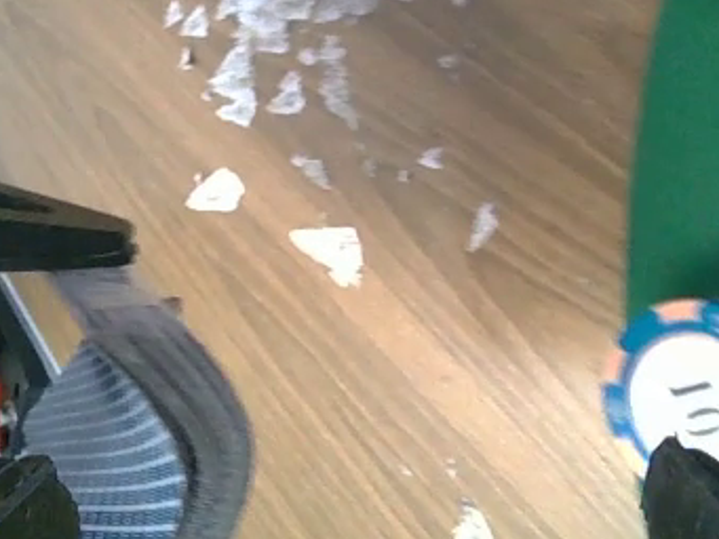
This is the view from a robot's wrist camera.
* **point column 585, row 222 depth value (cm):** 18.9
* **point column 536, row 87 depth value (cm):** 19.5
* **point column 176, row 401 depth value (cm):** 12.1
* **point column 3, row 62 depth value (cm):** 44.3
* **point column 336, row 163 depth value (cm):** 25.0
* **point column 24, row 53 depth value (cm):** 42.0
